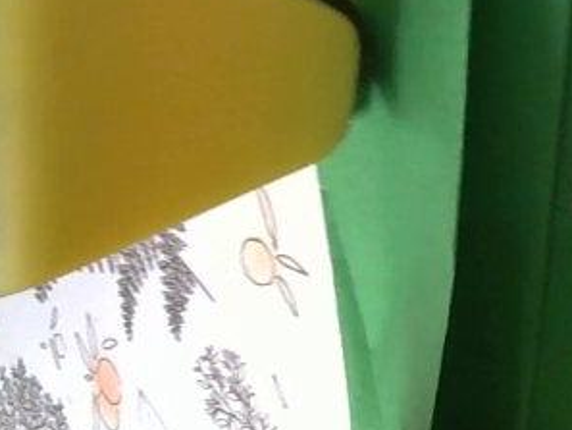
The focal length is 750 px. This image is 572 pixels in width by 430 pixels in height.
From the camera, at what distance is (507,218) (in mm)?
81

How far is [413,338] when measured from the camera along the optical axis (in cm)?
9.0

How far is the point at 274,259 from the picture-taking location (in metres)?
0.121

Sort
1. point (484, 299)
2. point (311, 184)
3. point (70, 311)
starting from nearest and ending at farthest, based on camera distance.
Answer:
point (484, 299)
point (311, 184)
point (70, 311)

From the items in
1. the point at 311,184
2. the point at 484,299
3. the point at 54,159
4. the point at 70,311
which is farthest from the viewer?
the point at 70,311

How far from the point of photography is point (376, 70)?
9.0 centimetres

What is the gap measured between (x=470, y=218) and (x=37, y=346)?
5.88 inches

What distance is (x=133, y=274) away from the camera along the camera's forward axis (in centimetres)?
15.8

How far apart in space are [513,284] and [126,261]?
0.097m

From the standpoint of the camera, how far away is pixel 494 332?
85mm

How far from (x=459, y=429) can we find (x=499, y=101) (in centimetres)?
4.0

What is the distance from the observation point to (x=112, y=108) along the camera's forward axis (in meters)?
0.066

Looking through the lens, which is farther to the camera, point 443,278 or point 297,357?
point 297,357

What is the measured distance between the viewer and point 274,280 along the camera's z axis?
0.122 metres

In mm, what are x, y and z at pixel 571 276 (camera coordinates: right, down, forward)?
(31, 7, 78)

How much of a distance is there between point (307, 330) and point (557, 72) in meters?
0.060

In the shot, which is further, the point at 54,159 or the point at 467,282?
the point at 467,282

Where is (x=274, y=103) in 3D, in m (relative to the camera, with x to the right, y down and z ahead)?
(-0.001, -0.011, 0.076)

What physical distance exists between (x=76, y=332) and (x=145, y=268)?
0.041 m

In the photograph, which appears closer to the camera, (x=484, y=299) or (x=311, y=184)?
(x=484, y=299)

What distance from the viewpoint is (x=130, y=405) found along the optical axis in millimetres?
169

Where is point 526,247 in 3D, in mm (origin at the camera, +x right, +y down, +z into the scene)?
(26, 4, 80)
